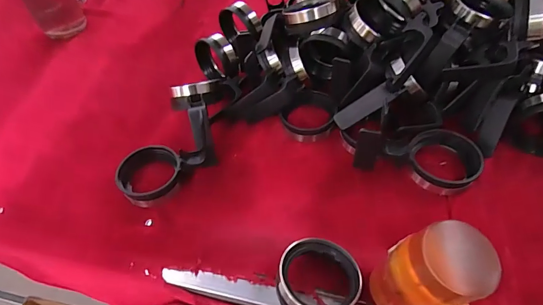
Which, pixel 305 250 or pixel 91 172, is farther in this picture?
pixel 91 172

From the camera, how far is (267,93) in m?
0.44

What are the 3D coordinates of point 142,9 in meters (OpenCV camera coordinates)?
(-0.252, -0.280, 0.663)

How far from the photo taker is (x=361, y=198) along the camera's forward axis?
378mm

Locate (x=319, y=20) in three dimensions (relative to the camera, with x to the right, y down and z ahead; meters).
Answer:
(0.060, -0.165, 0.429)

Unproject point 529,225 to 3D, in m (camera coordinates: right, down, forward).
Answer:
(0.247, 0.070, 0.337)

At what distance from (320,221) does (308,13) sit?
25.0cm

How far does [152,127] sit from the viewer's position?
0.47m

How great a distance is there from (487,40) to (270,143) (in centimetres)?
27.9

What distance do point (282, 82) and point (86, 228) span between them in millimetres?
287

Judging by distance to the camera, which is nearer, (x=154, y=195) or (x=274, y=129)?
(x=154, y=195)

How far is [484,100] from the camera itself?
0.39 metres

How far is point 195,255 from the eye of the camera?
34.6 centimetres

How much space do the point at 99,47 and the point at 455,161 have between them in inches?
23.06

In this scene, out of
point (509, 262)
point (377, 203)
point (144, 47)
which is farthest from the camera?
point (144, 47)

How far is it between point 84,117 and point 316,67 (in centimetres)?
33.8

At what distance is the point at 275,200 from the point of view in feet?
1.26

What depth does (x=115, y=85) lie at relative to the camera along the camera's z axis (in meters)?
0.53

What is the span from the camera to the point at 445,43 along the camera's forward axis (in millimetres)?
383

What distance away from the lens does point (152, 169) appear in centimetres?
41.4

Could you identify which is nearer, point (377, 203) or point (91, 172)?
point (377, 203)

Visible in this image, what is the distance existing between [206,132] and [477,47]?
33.3 centimetres

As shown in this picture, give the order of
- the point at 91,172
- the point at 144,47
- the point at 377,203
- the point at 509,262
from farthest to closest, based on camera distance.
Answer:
the point at 144,47
the point at 91,172
the point at 377,203
the point at 509,262
